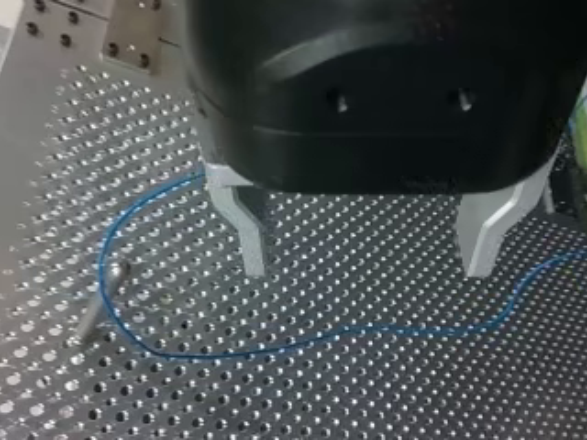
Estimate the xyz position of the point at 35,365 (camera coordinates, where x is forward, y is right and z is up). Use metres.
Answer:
(0.429, -0.193, -0.110)

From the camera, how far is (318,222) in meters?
0.598

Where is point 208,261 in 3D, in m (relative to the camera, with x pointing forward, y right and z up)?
(0.523, -0.079, -0.039)

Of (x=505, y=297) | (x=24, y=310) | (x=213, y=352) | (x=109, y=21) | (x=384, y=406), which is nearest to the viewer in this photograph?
(x=24, y=310)

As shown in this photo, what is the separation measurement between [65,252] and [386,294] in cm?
32.1

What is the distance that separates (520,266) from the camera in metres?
0.717

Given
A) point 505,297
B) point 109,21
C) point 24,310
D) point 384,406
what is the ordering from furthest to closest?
point 505,297
point 109,21
point 384,406
point 24,310

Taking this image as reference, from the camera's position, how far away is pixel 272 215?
0.576 metres

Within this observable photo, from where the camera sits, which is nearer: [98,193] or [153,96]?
[98,193]

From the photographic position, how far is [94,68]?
554 millimetres

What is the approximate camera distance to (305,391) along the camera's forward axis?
20.21 inches

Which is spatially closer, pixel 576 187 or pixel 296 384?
pixel 296 384

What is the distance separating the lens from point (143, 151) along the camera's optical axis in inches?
21.39

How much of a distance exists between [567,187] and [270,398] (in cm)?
59.0

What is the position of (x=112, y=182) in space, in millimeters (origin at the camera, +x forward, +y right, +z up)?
(517, -163, 34)

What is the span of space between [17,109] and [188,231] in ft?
0.585

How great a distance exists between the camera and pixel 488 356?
631 millimetres

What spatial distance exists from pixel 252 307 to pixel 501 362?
0.315 m

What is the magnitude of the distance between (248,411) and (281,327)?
8.4 centimetres

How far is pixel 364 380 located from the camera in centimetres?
54.6

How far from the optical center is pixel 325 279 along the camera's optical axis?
22.59 inches

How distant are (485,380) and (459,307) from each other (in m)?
0.086

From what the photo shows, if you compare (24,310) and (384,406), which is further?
(384,406)
